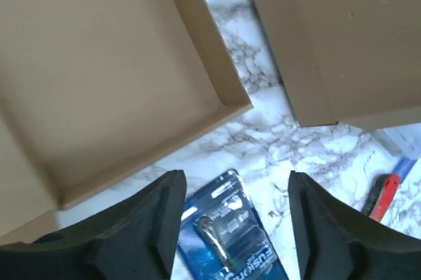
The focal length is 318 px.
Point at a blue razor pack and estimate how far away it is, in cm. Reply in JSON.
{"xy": [232, 256], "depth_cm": 35.6}
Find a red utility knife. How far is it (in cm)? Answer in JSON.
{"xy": [384, 195], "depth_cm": 49.8}
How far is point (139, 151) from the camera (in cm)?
30.9
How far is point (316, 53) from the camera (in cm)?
34.6
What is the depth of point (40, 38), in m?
0.268
